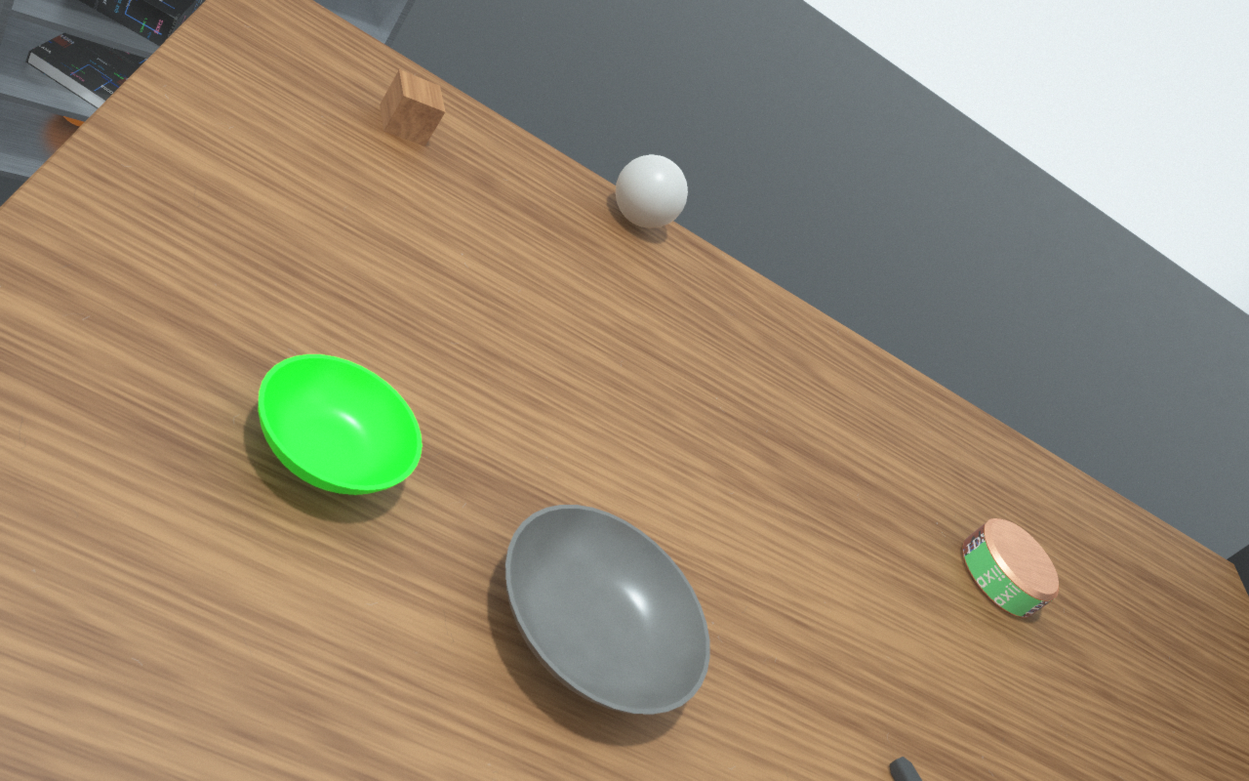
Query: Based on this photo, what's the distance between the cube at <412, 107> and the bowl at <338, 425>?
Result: 346 millimetres
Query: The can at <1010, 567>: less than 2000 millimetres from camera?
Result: Yep
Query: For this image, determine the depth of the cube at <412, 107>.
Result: 939 millimetres
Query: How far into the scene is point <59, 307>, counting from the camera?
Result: 645 millimetres
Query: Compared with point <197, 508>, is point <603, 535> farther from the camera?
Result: Yep
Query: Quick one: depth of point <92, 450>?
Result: 596 millimetres
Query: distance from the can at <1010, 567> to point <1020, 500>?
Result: 194 millimetres
